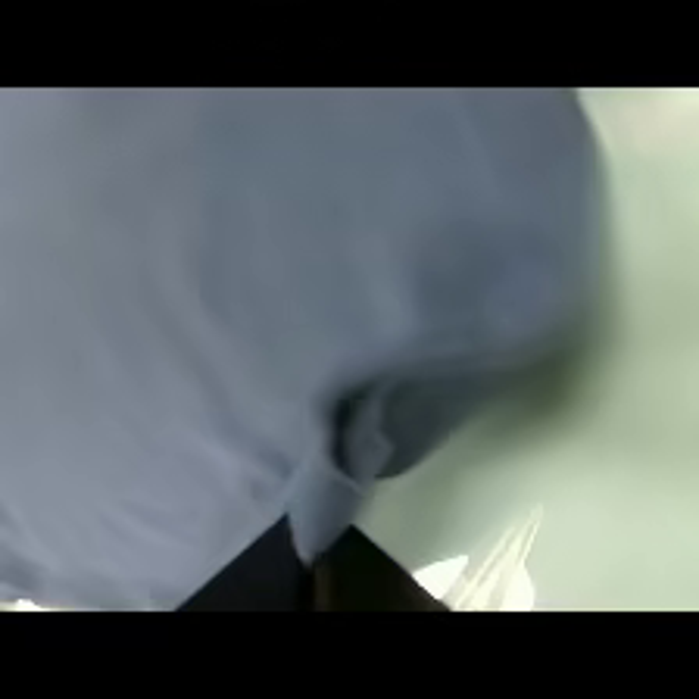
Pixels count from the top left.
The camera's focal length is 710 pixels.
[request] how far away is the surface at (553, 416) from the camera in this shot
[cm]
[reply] About 17.4 centimeters.
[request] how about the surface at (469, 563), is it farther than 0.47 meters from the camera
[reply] no
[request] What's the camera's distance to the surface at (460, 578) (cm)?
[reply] Depth: 21.3 centimeters.
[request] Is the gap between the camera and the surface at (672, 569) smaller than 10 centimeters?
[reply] no
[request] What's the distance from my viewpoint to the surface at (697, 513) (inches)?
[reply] 6.3 inches from the camera.
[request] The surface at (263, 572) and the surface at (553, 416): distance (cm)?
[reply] roughly 8.0 centimeters
